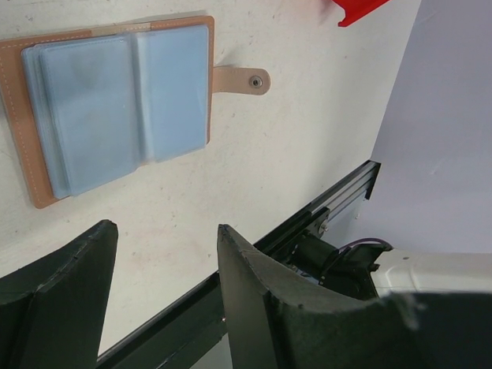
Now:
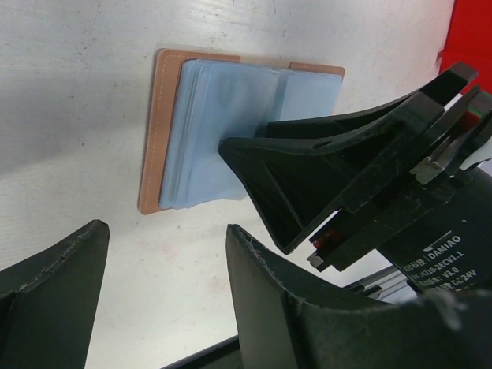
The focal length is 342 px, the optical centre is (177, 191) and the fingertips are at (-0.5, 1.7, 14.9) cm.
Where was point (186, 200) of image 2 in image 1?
[82, 184]
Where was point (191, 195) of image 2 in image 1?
[86, 178]
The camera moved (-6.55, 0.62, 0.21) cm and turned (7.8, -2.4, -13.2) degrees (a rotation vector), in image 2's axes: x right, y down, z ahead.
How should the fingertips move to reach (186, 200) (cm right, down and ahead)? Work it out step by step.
Same point in image 1: (82, 184)
Lens distortion: small
Corrected for the turn = (82, 184) rotated by (-7.8, 2.4, 13.2) degrees = (96, 210)
Parallax in x = 96 - 186 = -90 px
Pixels from centre = 96 - 177 = -81 px
Depth = (focal length * move right - pixels from centre * move ahead) / parallax = (342 * (-6.55) - (-81) * 0.21) / (-90) = (-2240.1 - (-17.01)) / (-90) = -2223.09 / (-90) = 24.7 cm
Right of the camera = (x - centre x) * depth / focal length = (186 - 177) * 24.7 / 342 = 0.6 cm
Down from the camera = (y - centre y) * depth / focal length = (200 - 191) * 24.7 / 342 = 0.6 cm
From the fingertips = (right, down, depth) - fingertips = (0.6, 0.6, 24.7) - (-0.5, 1.7, 14.9) = (1.1, -1.1, 9.8) cm
Would closing now pinch that exact spot? no
